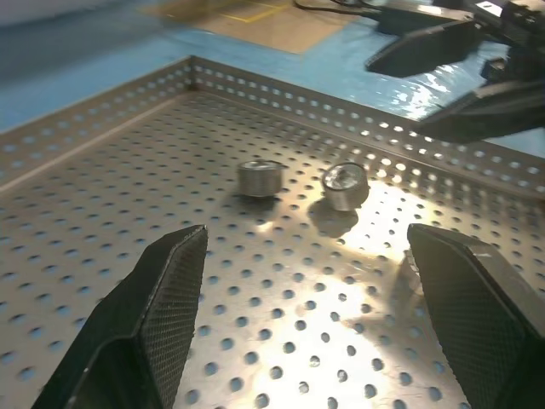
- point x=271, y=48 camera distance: 21.2 inches
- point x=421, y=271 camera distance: 3.7 inches
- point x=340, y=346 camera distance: 7.1 inches
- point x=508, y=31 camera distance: 7.5 inches
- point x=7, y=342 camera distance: 6.8 inches
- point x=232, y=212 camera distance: 10.0 inches
